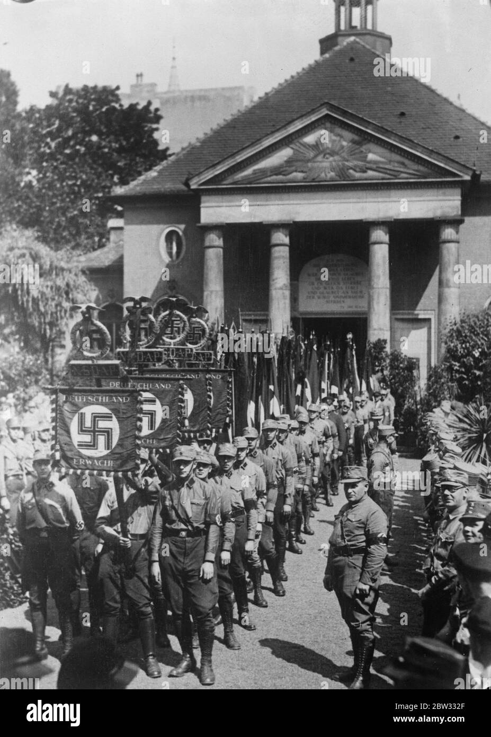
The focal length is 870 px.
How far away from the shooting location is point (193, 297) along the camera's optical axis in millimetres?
33531

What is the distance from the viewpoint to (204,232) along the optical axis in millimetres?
32000

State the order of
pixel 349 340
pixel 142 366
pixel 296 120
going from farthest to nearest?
1. pixel 296 120
2. pixel 349 340
3. pixel 142 366

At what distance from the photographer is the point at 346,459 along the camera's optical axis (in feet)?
61.6

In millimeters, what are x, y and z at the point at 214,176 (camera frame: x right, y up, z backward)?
(-1121, 6891, -31219)

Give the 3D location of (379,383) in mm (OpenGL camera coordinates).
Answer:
(3887, -438, -25234)

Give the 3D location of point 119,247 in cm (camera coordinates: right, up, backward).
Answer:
(-552, 532, -3825)

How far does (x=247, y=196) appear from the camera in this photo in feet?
103

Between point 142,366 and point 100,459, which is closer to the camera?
point 100,459

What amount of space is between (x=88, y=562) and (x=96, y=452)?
116 centimetres

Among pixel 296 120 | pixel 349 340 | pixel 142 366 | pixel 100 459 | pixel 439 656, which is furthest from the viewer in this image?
pixel 296 120

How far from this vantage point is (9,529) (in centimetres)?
997

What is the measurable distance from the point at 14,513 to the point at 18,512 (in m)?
1.27

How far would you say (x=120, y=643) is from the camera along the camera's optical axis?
8922 millimetres

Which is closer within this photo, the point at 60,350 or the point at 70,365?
the point at 70,365

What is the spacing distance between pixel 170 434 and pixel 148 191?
2525 centimetres

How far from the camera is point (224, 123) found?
35250 mm

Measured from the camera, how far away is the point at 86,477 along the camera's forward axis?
30.3 ft

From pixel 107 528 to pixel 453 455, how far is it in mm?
5018

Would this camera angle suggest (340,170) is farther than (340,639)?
Yes

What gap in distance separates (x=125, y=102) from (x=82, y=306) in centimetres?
3612

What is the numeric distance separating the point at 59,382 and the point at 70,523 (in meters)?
1.47

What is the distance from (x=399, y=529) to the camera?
14.6 metres
